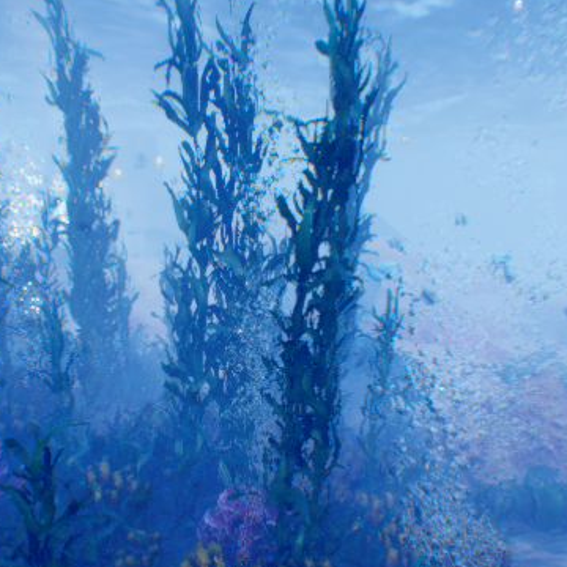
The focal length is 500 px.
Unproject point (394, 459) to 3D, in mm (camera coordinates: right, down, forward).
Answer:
(2529, 4088, 11434)

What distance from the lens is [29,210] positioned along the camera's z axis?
40.9m

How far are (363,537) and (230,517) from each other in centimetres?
216

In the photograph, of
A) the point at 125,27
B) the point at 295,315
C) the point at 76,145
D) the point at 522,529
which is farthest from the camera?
the point at 125,27

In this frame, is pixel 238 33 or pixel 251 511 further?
pixel 238 33

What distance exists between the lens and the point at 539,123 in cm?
4359

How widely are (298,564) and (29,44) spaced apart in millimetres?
28049

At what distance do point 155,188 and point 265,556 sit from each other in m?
38.5

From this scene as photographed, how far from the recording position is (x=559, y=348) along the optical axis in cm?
2429

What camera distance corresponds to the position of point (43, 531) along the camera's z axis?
461 cm

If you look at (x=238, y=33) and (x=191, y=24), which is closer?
(x=191, y=24)

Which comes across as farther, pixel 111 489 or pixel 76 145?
pixel 76 145

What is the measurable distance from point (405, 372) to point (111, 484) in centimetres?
1008

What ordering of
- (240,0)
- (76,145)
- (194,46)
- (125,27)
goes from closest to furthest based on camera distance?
(194,46)
(76,145)
(240,0)
(125,27)

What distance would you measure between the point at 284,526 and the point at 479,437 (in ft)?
22.0

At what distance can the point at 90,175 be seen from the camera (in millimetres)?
10368

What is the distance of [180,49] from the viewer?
783 cm

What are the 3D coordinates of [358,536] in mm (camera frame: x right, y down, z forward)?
(1154, 3920, 7428)

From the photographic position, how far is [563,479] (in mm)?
11709

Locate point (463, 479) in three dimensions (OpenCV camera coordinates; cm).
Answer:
(423, 470, 1186)

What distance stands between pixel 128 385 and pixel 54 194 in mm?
33281

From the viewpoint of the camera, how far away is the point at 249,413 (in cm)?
797

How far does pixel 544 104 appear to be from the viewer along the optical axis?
3689 cm
